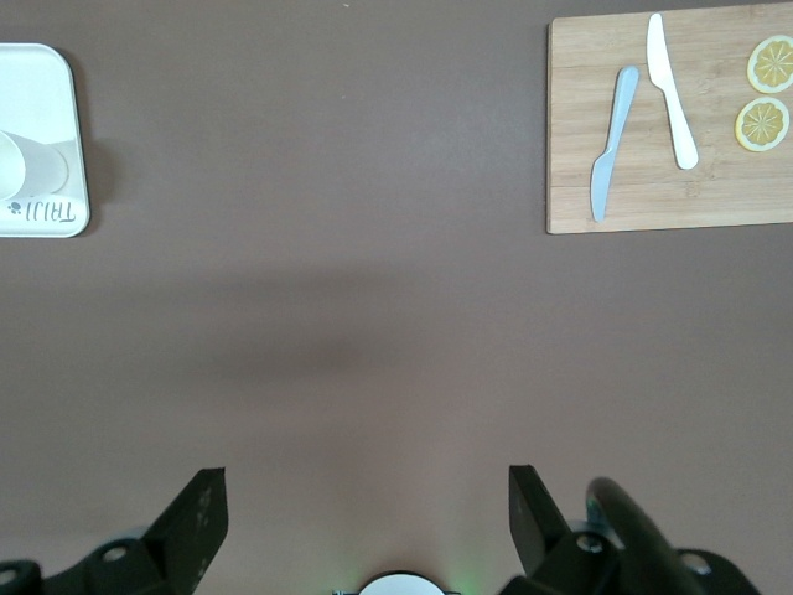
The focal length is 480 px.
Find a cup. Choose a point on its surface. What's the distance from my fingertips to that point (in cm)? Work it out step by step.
Where the fingertips would meet: at (367, 474), depth ≈ 16.4 cm
Cup: at (34, 170), depth ≈ 52.9 cm
Forward = object depth − fingertip depth = 52.9 − 16.4 = 36.5 cm
Right of the fingertips ≈ -39.6 cm
Down from the fingertips ≈ -20.4 cm
Straight-line distance = √(forward² + right² + down²) = √(36.5² + (-39.6)² + (-20.4)²) = 57.6 cm
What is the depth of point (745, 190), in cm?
57.1
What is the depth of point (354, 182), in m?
0.58
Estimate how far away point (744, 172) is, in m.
0.57
